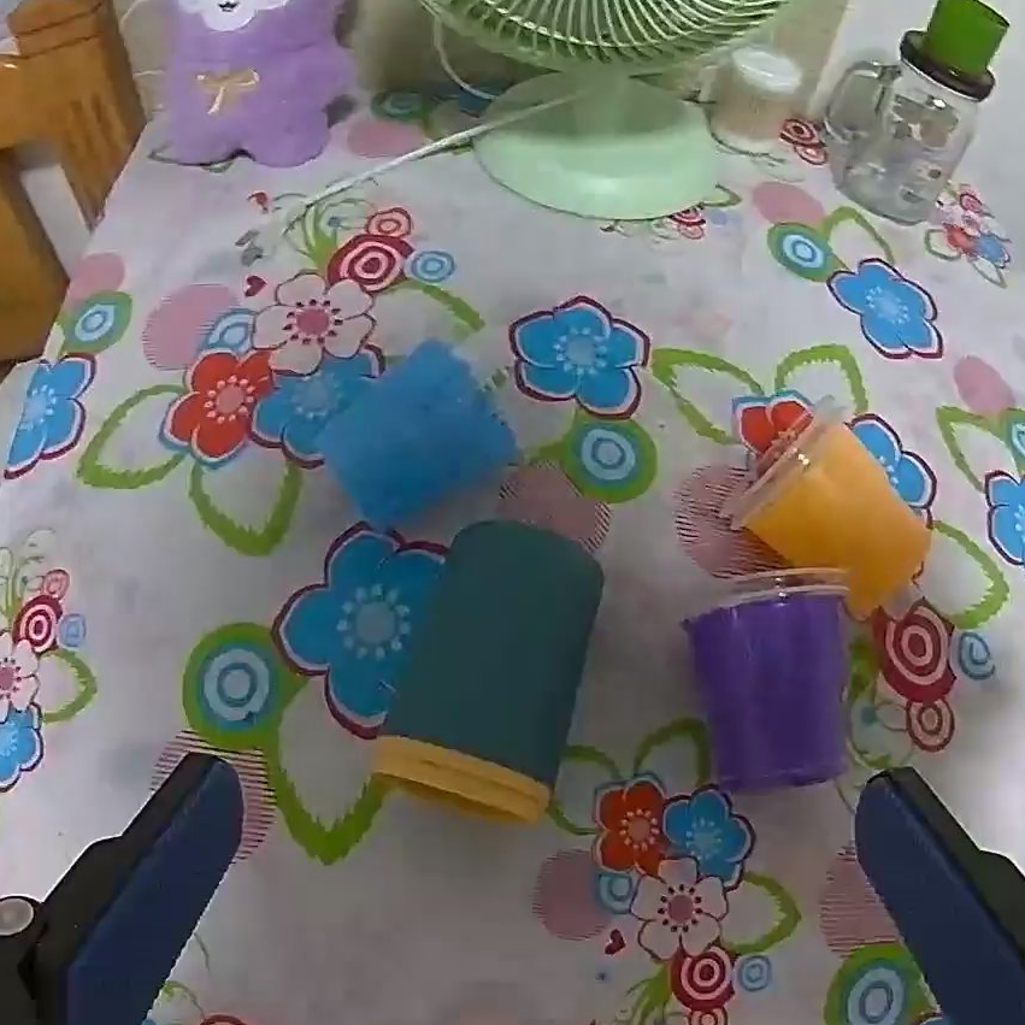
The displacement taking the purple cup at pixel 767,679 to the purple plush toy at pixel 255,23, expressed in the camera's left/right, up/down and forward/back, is 26.4 cm left, 37.9 cm up and 9.0 cm forward.
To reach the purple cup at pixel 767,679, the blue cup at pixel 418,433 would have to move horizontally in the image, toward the right.
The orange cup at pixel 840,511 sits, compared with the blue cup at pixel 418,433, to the right in the photo.
